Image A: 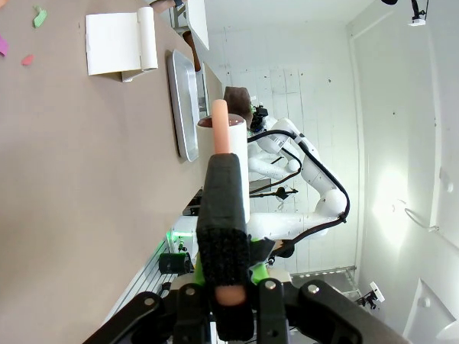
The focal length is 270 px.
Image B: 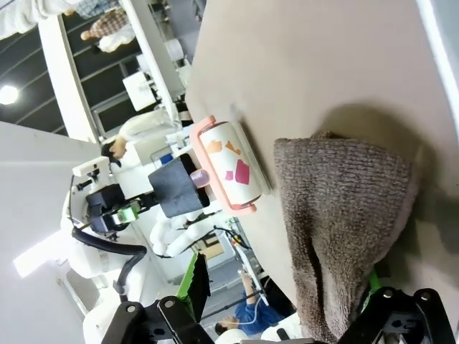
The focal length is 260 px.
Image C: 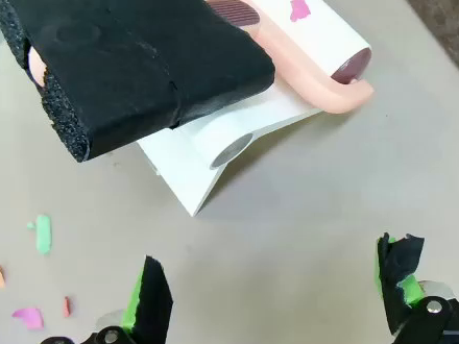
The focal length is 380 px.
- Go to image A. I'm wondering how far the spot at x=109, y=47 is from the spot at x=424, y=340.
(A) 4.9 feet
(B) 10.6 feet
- B
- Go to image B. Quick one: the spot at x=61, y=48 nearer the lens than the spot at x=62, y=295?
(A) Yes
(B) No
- B
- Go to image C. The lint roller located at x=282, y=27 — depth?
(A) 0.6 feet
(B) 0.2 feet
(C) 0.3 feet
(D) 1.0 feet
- A
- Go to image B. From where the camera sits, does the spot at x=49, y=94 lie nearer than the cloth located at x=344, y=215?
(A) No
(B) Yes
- A
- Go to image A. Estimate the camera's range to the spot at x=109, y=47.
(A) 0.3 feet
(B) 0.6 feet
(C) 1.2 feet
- C
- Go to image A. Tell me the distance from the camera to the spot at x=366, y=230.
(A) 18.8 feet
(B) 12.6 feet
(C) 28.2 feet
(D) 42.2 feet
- B
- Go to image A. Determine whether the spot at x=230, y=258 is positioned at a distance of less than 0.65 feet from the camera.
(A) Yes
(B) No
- A
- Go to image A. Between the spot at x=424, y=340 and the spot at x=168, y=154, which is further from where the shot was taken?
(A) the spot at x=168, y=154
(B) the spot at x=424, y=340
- B
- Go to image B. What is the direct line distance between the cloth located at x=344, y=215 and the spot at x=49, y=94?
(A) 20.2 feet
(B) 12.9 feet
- A
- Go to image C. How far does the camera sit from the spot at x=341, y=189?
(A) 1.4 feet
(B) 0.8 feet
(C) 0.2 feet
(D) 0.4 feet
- B
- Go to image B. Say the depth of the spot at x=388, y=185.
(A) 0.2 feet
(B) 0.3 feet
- B
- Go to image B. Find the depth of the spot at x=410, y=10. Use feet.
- 0.2 feet
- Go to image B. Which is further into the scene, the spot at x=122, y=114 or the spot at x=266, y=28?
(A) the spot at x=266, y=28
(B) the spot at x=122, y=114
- B
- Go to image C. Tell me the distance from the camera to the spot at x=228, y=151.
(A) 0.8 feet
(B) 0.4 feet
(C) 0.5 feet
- C
